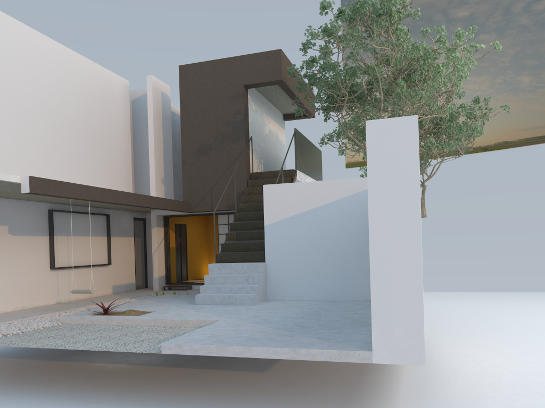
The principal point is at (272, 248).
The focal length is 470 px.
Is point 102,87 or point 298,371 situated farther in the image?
point 102,87

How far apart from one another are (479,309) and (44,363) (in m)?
10.0

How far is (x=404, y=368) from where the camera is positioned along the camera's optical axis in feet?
21.9

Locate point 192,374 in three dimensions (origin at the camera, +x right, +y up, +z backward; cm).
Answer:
(-115, -181, -672)

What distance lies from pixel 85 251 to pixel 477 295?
39.1 feet

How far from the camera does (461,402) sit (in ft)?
17.1

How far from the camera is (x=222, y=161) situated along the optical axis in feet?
38.3

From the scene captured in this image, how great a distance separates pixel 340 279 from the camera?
8.69 meters

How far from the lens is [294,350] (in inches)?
189

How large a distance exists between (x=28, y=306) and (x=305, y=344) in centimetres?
693

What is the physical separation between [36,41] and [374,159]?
28.6 feet

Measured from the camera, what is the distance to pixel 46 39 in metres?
10.1

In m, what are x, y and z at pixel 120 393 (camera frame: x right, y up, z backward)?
(-1.92, -1.84, -5.95)

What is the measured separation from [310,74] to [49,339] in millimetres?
7858

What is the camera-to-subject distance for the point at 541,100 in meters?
18.4

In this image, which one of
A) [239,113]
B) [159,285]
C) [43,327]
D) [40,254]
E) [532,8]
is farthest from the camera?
[532,8]

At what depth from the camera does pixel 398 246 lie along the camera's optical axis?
448 cm

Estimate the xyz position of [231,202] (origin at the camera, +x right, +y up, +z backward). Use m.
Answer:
(-1.02, 1.13, -11.63)

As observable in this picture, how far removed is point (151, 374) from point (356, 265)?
4040mm

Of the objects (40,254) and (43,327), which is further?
(40,254)

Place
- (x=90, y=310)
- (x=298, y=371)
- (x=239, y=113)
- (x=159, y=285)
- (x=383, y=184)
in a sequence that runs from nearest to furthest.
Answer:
(x=383, y=184) → (x=298, y=371) → (x=90, y=310) → (x=239, y=113) → (x=159, y=285)

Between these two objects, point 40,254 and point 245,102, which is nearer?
point 40,254

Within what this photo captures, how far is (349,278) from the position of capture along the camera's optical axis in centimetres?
864
